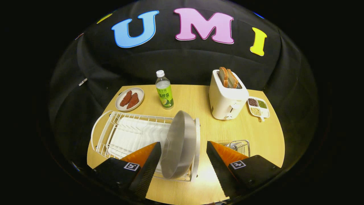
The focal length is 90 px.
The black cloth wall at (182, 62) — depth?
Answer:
506 millimeters
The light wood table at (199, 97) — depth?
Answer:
493 millimeters
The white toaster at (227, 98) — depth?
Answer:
285 millimeters
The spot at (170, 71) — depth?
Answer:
559 millimeters
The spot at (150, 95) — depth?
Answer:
512 millimeters
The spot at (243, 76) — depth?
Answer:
557 millimeters
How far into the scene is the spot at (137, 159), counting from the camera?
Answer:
81 millimeters
